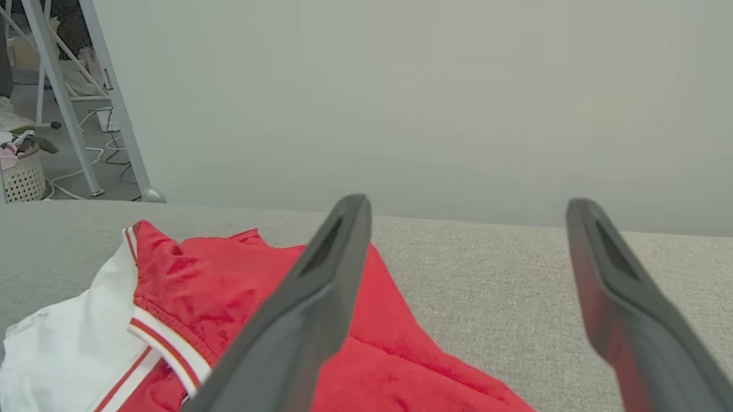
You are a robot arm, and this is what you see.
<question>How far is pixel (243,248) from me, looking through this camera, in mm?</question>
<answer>429 mm</answer>
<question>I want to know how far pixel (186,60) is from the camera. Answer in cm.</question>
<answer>77.6 cm</answer>
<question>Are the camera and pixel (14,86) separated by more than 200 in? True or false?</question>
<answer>false</answer>
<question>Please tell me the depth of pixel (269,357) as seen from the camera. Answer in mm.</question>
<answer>75 mm</answer>
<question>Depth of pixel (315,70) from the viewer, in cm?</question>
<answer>69.5 cm</answer>
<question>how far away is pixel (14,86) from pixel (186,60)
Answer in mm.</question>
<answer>2084 mm</answer>
